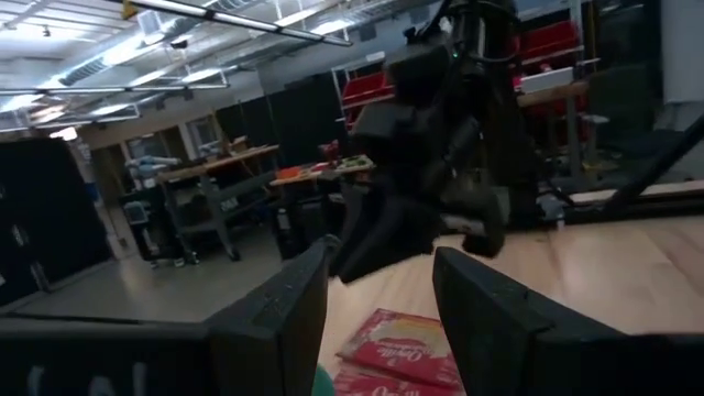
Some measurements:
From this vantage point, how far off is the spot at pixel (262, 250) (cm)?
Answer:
Approximately 383.4 centimetres.
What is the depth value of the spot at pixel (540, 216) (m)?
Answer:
Roughly 0.672 metres.
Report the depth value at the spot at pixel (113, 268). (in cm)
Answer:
Approximately 455.8 centimetres.
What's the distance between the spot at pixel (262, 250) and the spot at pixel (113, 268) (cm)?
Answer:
I'd say 226.4 centimetres.
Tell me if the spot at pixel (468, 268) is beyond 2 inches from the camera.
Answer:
Yep
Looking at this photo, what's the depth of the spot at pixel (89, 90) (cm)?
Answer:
It's 525.0 centimetres away.
